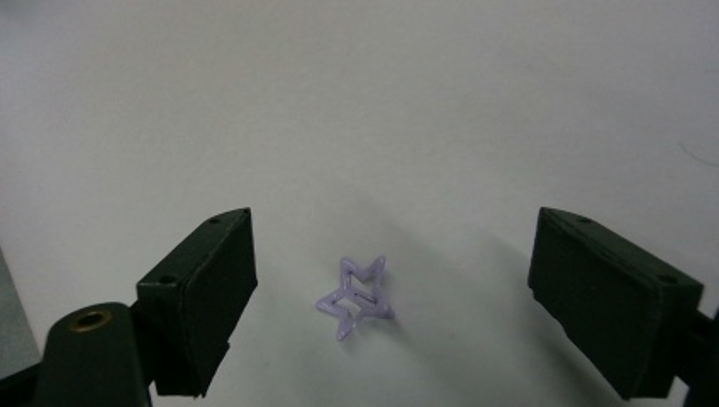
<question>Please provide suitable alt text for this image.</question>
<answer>A small purple star outline rests between two black gripper jaws.</answer>
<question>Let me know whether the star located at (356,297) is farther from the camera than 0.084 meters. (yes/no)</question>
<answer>yes</answer>
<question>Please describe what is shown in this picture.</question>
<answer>The picture shows a small, purple, star-shaped object with an open centre lying on a pale surface between the two dark jaws of a gripper.</answer>
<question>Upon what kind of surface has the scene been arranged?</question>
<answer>The scene is arranged on a plain, whitish surface.</answer>
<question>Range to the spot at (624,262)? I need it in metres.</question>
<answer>It's 0.066 meters away.</answer>
